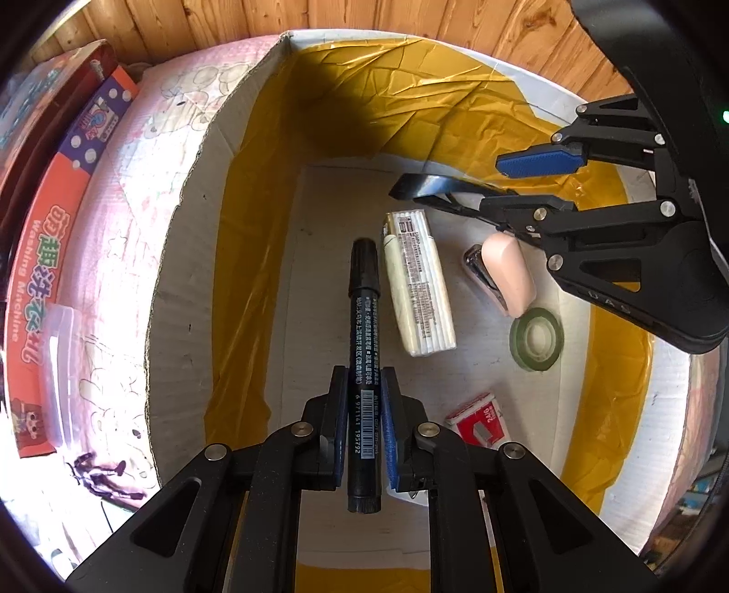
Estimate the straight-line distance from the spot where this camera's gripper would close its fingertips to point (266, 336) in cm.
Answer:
5.3

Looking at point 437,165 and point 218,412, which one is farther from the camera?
point 437,165

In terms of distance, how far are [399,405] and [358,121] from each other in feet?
0.52

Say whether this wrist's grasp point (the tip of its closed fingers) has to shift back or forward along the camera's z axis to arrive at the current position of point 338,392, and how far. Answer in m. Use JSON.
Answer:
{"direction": "back", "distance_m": 0.031}

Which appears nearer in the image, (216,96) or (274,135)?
(274,135)

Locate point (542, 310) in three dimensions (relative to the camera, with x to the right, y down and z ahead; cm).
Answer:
(14.0, 0.6, 18.4)

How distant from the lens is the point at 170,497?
0.148 feet

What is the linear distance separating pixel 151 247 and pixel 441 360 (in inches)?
9.50

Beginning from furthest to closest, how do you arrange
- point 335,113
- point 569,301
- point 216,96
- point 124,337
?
point 216,96
point 569,301
point 124,337
point 335,113

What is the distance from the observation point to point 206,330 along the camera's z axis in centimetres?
8.1

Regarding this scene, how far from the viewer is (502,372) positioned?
18.1cm

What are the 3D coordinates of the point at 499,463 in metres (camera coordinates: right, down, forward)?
(0.039, 0.045, 0.062)

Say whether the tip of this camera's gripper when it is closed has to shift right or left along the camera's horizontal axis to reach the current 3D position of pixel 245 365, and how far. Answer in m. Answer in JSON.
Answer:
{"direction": "left", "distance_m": 0.050}

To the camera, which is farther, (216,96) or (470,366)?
(216,96)

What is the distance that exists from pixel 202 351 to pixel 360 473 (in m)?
0.08

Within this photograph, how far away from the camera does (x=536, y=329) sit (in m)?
0.18

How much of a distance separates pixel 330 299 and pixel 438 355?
0.08 metres

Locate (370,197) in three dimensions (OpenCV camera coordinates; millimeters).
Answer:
(8, -77, 197)

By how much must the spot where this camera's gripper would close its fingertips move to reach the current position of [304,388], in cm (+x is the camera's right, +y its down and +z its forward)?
(-3.5, 2.0, 3.9)

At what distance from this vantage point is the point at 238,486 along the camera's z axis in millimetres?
62

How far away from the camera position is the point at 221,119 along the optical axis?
71 mm

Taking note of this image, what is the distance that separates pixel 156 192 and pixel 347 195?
17.6 cm

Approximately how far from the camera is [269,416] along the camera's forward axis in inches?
5.64

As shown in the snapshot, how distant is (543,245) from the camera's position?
100mm

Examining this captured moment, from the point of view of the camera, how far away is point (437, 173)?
0.20 metres

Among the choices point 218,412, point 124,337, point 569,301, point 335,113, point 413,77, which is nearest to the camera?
point 218,412

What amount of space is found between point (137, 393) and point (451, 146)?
0.969 feet
